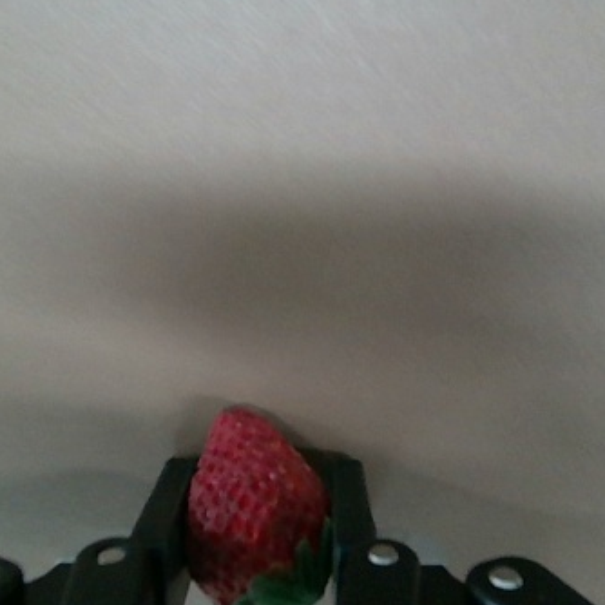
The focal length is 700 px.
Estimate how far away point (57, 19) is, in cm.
13.4
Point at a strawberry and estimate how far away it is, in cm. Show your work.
Position in the image: (258, 500)
Endpoints: (187, 514), (328, 514)
Size in the image = 328 − 187 = 141 px
True size ≈ 2.7 cm
Depth = focal length × true size ÷ size in the image = 700 × 2.7 ÷ 141 = 13.4 cm
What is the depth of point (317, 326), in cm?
14.6
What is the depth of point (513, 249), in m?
0.142
